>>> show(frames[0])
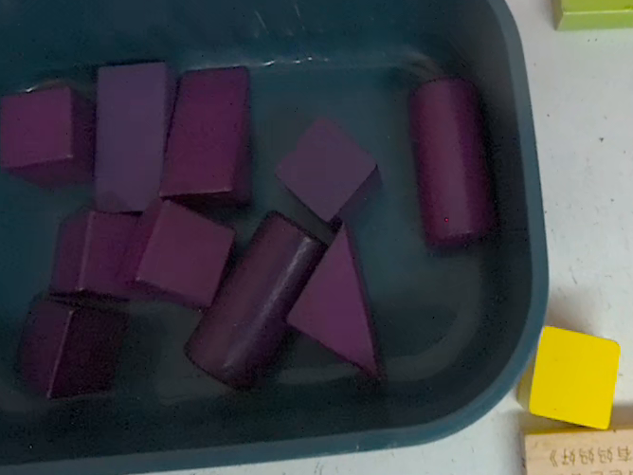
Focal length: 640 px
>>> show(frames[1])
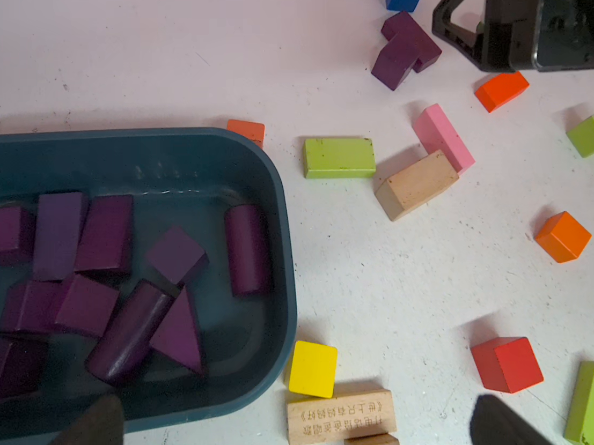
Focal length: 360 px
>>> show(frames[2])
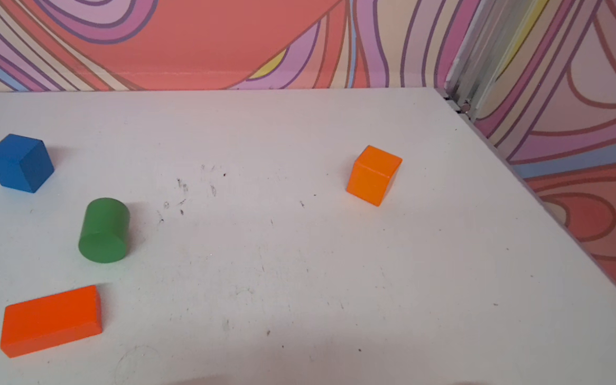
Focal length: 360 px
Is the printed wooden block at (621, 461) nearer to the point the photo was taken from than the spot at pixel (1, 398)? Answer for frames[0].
Yes
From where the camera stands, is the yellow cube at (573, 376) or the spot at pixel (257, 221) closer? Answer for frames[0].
The yellow cube at (573, 376)
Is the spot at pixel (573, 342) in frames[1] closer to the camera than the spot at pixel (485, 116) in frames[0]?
No
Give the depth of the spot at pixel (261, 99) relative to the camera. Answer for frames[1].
Approximately 330 mm
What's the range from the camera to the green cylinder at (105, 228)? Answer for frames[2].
Approximately 209 mm
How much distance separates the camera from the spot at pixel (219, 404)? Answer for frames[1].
Approximately 194 mm
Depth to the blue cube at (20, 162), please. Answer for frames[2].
Approximately 236 mm
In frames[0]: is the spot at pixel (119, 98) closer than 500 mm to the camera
Yes
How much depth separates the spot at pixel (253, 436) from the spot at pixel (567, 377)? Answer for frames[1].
Approximately 41 mm
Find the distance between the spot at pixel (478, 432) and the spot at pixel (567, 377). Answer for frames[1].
Approximately 267 mm
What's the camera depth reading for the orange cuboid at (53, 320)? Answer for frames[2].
Approximately 175 mm
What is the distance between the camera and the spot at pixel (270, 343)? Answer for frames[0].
Approximately 245 mm
